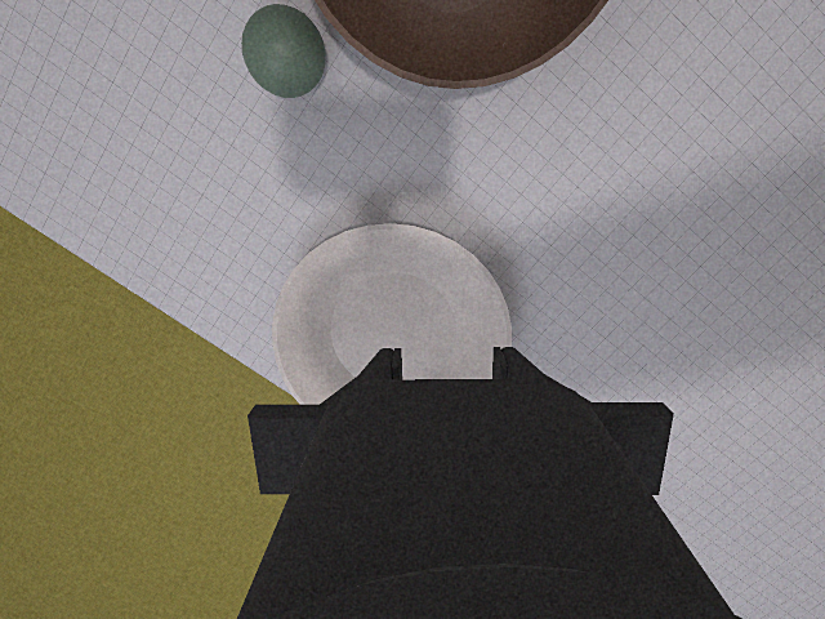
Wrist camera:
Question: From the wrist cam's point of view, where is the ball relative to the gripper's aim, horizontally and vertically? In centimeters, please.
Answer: Left: 7.6 cm, up: 11.8 cm

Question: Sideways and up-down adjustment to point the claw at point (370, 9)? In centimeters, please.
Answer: Left: 3.7 cm, up: 14.2 cm

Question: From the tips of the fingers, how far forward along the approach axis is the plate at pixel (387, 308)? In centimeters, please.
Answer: Approx. 13.3 cm

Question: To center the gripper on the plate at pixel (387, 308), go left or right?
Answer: Left

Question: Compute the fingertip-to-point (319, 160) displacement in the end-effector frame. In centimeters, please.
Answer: Left: 7.2 cm, up: 7.0 cm, forward: 13.6 cm

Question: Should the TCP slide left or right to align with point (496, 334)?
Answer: Right

